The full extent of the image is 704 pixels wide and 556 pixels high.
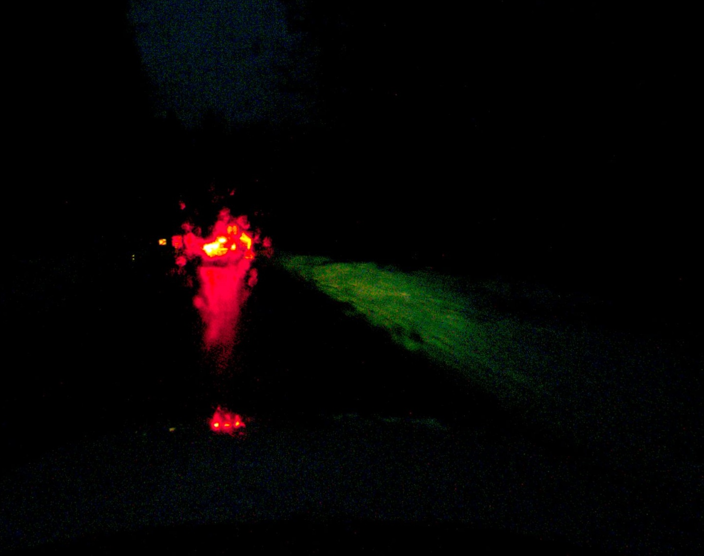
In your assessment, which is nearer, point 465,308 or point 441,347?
point 441,347

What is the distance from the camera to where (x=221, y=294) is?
11.9m

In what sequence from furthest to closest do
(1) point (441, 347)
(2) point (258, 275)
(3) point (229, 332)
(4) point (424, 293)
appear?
(2) point (258, 275) > (4) point (424, 293) > (3) point (229, 332) > (1) point (441, 347)

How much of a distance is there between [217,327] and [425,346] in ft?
10.7

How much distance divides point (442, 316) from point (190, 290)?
7.55 m

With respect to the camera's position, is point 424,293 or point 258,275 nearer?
point 424,293

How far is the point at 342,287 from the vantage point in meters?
12.9

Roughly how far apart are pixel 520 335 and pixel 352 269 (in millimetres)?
8908

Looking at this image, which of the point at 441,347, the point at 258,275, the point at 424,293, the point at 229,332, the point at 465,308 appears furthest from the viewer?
the point at 258,275

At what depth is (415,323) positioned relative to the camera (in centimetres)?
798

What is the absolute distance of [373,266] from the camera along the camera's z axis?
1563 cm

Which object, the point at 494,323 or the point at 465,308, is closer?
the point at 494,323

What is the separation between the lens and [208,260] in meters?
25.4

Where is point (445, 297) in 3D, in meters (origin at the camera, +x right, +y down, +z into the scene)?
(1.89, 0.38, 10.16)

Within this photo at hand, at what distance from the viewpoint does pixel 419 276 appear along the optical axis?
13.0 metres

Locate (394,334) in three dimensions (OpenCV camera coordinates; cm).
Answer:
(62, 81, 730)

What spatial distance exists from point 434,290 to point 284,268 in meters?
10.5

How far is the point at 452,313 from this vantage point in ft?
27.9

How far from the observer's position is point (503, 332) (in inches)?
273

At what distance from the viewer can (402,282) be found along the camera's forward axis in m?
12.4

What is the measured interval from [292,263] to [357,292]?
34.3ft

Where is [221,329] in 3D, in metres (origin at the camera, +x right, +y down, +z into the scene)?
(-2.10, 0.83, 7.60)

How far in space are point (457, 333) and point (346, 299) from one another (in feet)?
12.7
